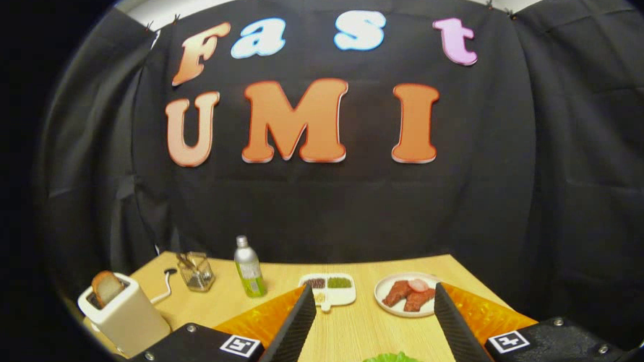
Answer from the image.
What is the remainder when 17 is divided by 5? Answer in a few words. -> The remainder is 2.
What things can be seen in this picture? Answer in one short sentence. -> I can see a toaster with bread, a clear container, a green and white bottle, a divided dish, a plate of food, something leafy and green, gripper fingers and colourful letters on a black cloth.
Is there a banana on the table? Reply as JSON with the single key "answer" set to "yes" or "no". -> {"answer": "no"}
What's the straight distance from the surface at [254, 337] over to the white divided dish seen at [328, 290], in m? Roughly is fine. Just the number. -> 0.53
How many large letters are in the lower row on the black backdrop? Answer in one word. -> Three
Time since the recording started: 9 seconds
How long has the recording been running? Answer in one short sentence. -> The recording has been running for 9 seconds.
